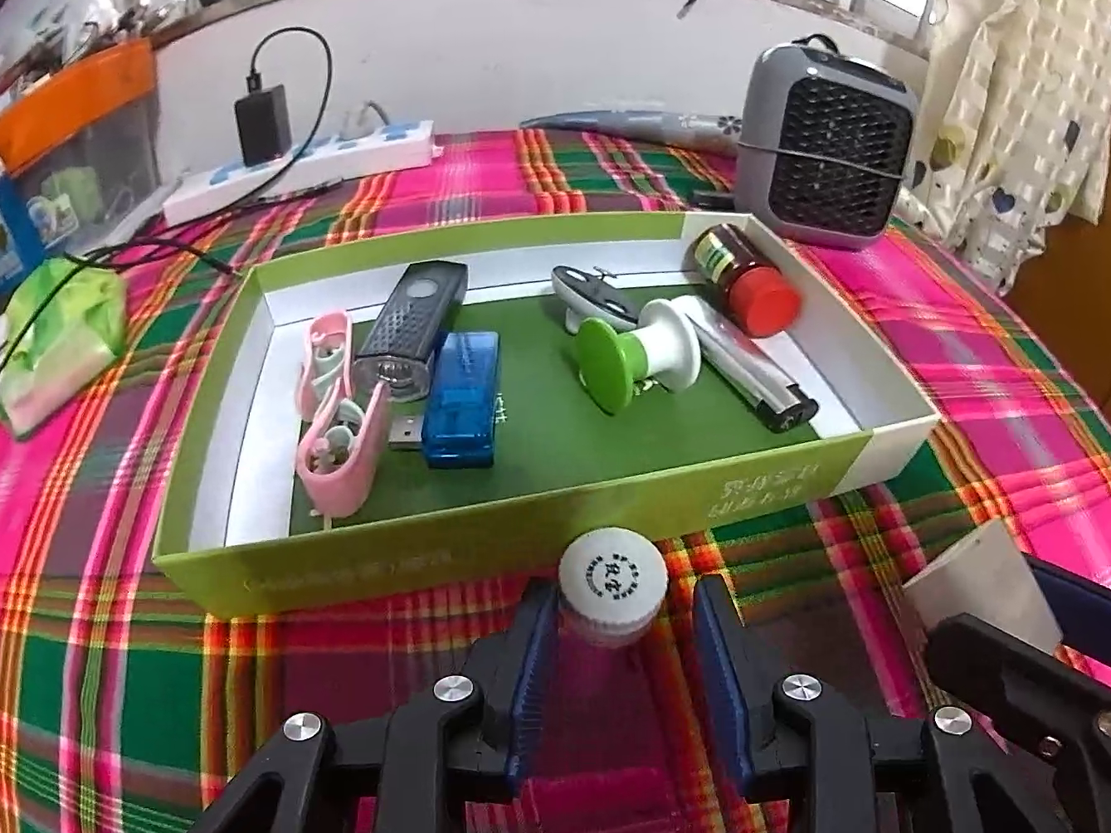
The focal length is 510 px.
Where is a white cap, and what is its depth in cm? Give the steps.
Pixel: (615, 580)
Endpoints: (613, 527), (613, 644)
Size in the image = 644 − 527 = 117 px
Physical size ≈ 2.9 cm
Distance = focal length × physical size ÷ size in the image = 510 × 2.9 ÷ 117 = 12.6 cm
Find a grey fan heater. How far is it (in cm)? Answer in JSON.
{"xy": [830, 143], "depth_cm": 24.3}
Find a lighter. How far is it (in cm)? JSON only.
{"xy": [756, 371], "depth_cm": 18.7}
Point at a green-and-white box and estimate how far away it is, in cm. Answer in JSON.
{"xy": [540, 509], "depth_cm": 11.5}
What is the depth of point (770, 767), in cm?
6.6
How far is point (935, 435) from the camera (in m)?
0.196
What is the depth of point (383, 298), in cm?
20.4
